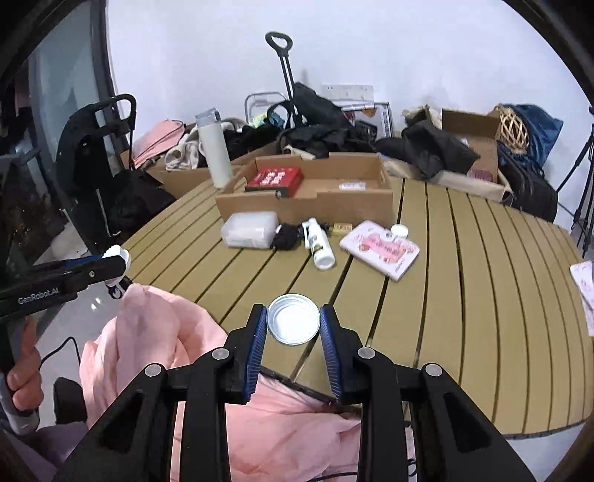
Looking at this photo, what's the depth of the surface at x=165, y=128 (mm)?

I'd say 1170 mm.

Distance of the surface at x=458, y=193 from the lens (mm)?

439 mm, roughly.

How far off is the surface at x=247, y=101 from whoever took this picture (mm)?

Its depth is about 1088 mm.

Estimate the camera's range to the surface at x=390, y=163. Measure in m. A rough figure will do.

That's 0.55 m.

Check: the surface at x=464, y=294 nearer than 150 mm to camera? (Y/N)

N

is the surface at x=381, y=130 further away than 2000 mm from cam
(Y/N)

N

